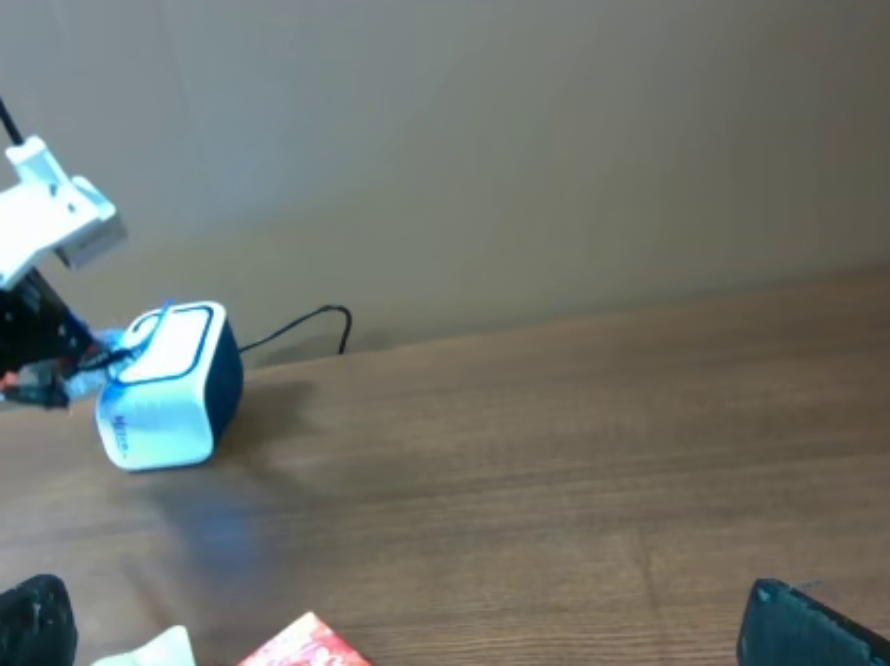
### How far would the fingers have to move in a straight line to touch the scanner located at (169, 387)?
44.7 cm.

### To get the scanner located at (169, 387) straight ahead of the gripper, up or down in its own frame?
Down.

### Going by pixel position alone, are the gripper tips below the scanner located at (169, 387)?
Yes.

